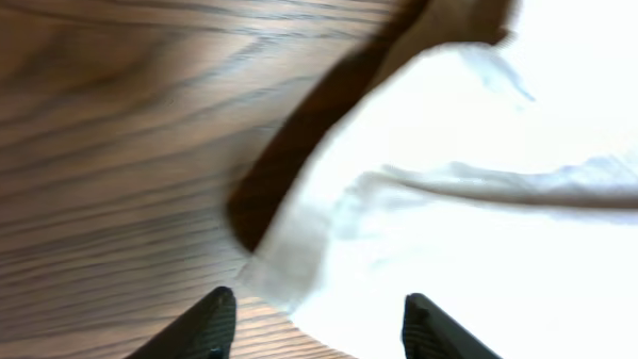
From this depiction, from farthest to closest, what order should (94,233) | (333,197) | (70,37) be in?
1. (333,197)
2. (94,233)
3. (70,37)

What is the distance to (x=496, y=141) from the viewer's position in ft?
0.633

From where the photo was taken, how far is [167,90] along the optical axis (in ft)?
0.421

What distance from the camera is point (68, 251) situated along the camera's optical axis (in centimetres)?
13.7

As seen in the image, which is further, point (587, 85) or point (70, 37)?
point (587, 85)

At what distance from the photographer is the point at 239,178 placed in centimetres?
14.9

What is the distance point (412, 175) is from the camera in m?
0.184

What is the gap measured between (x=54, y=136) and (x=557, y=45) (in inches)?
9.37

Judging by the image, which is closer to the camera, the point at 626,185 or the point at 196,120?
the point at 196,120

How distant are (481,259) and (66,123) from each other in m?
0.233

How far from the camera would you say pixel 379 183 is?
0.179 m

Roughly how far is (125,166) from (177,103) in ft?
0.104

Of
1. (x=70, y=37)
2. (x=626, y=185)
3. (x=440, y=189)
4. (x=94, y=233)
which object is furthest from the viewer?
(x=626, y=185)

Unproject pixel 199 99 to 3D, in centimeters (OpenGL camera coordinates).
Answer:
(-4.6, 3.1, -13.3)

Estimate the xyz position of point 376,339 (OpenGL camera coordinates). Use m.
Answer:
(0.037, -0.101, -0.218)

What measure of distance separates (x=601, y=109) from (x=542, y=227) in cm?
8.2

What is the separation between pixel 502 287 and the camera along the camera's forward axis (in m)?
0.241

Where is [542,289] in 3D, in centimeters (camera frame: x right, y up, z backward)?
(16.9, -8.3, -25.6)

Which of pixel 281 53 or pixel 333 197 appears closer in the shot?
pixel 281 53

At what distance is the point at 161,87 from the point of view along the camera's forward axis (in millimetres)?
127

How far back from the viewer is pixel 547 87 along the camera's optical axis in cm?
19.1

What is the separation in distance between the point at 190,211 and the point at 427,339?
109mm

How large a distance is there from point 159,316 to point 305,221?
0.268 feet
